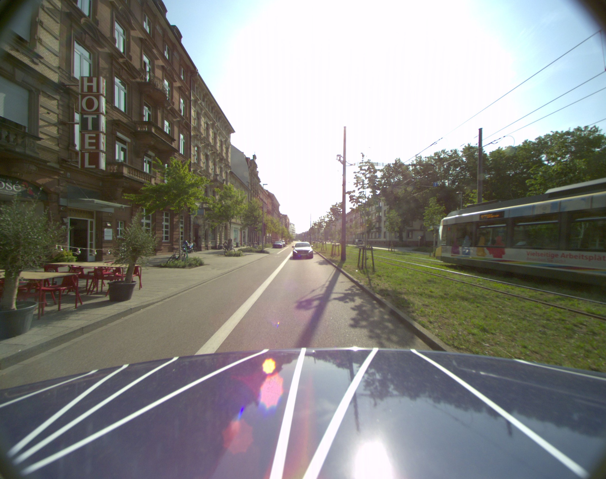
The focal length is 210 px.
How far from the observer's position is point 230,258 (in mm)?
18232

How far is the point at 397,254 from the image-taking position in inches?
982

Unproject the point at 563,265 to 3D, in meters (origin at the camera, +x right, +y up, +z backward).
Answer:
(8.43, -0.75, -6.93)

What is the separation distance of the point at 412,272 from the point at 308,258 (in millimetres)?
9090

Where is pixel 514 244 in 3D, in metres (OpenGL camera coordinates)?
(8.47, -0.13, -8.59)

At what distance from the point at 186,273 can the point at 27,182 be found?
729 centimetres

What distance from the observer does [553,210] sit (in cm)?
726

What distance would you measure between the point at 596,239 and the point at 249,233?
1750 inches

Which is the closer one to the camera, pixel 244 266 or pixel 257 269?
pixel 257 269

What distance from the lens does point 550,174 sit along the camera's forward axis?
10962 mm

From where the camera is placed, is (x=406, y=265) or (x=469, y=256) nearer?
(x=469, y=256)

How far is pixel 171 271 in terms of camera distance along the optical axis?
34.9 ft

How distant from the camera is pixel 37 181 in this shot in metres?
9.34

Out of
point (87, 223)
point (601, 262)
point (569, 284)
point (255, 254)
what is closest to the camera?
point (601, 262)

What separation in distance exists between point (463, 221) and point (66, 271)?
16185mm

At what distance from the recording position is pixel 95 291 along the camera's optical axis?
6.49m

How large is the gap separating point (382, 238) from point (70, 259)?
66362 millimetres

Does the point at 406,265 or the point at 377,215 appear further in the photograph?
the point at 377,215

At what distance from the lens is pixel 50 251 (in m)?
3.22

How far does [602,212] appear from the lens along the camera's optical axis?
6.08 m

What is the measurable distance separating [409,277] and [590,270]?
5.05 metres

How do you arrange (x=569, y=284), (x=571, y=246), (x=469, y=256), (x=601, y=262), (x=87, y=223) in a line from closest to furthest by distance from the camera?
(x=601, y=262) → (x=569, y=284) → (x=571, y=246) → (x=469, y=256) → (x=87, y=223)

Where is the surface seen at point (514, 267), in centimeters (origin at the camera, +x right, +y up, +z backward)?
(841, -101, -851)
